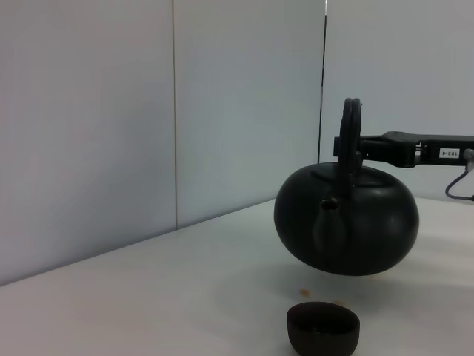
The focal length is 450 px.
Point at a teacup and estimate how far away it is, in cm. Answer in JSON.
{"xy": [323, 328], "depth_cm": 33.6}
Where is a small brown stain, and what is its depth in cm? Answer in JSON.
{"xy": [302, 292], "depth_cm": 44.0}
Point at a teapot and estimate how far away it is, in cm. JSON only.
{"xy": [346, 220], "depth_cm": 35.7}
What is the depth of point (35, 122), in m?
0.467
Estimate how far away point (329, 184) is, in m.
0.374
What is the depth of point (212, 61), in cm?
65.6
